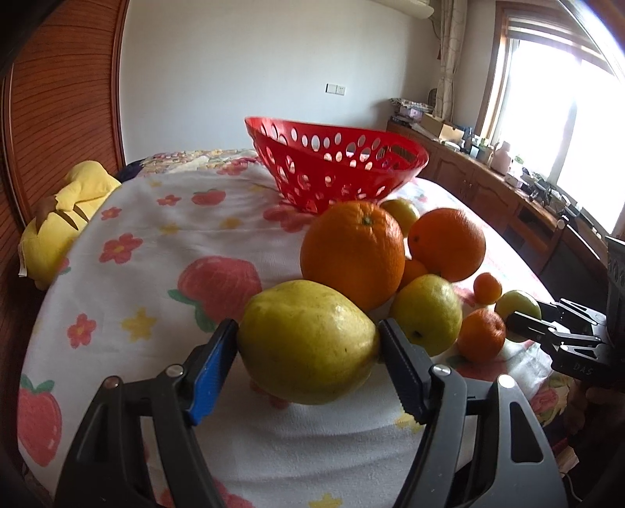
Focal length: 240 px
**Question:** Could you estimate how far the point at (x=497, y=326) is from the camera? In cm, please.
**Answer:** 14.5 cm

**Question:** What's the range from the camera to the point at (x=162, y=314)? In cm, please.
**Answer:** 15.9 cm

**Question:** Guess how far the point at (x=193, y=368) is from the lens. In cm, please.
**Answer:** 7.3 cm

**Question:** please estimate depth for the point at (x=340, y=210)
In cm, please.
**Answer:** 15.1 cm

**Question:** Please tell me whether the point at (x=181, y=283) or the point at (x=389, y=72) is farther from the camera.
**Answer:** the point at (x=389, y=72)

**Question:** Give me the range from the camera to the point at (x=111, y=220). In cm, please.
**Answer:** 23.5 cm

